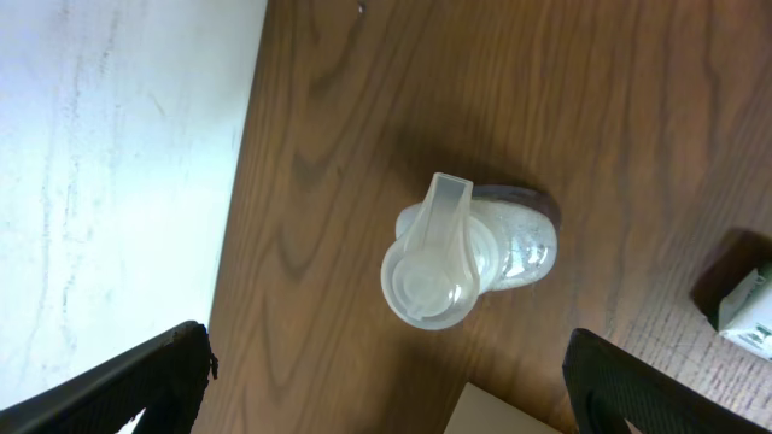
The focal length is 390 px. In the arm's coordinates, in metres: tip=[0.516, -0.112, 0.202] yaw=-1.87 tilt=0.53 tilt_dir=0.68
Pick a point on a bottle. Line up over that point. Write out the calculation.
Bottle: at (499, 253)
Spot straight below the gripper: (437, 301)
Gap right in the picture ≈ 0.012 m
Gap up in the picture ≈ 0.008 m
Picture right, in the arm's axes = (cos(yaw), sin(yaw)) = (cos(-1.87), sin(-1.87)) = (-0.295, -0.956)
Picture up, in the arm's axes = (-sin(yaw), cos(yaw)) = (0.956, -0.295)
Move = gap right * picture right + gap up * picture up = 0.012 * (-0.295, -0.956) + 0.008 * (0.956, -0.295) = (0.004, -0.014) m
Target = tip + move = (0.516, -0.112) + (0.004, -0.014) = (0.520, -0.126) m
Distance to move = sqrt(0.004^2 + (-0.014)^2) = 0.015 m
Lined up before moving (within 0.02 m)? 0.015 < 0.02, so yes
